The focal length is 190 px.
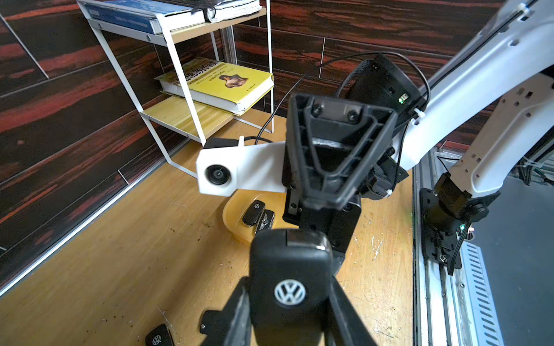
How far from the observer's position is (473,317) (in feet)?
1.15

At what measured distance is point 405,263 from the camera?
16.31 inches

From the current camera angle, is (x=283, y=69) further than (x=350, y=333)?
Yes

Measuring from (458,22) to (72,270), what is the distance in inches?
38.42

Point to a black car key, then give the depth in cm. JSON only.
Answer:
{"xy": [289, 270], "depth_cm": 7.1}

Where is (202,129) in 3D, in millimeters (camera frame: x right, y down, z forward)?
(-169, -89, 401)

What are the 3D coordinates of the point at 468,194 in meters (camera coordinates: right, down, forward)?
(0.342, 0.034, 0.359)

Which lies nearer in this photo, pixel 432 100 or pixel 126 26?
pixel 432 100

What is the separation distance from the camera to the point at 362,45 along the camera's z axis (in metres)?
0.55

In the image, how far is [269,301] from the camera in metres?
0.07

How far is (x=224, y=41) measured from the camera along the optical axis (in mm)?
682

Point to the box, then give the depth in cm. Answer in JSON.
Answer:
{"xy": [229, 214], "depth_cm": 43.9}

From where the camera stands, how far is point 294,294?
73 mm

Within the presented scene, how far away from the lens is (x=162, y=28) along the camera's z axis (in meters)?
0.28

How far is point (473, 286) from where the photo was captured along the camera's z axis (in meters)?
0.38

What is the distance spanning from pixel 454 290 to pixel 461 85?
1.251ft

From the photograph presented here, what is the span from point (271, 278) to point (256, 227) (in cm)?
37.7

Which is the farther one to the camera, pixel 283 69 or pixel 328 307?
pixel 283 69

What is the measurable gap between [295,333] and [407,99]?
0.614 feet
